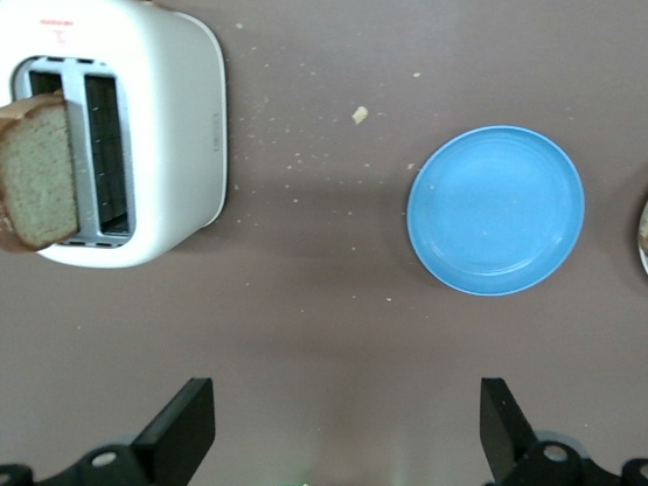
Would pulling the blue plate near <496, 199> to the left bring it closer to the centre of the photo?
Answer:
Yes.
If I flick the blue plate near <496, 199> sideways toward whichever left-or-right border of the image is closest, does it go left or right?
Answer:
Right.
To push the slice near <37, 185> closer to the white toaster near <136, 66>, which way in the camera image should the gripper shove it, right or left?
Answer:
Right.
Sliding the slice near <37, 185> straight sideways in the image until it meets the white toaster near <136, 66>, which direction would it travel: left or right?
Answer:
Right.
